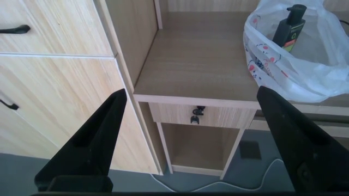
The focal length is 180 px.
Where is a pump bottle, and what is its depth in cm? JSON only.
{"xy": [288, 29], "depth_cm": 43.2}
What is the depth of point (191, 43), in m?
0.561
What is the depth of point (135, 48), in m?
0.445
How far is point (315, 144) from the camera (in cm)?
8.1
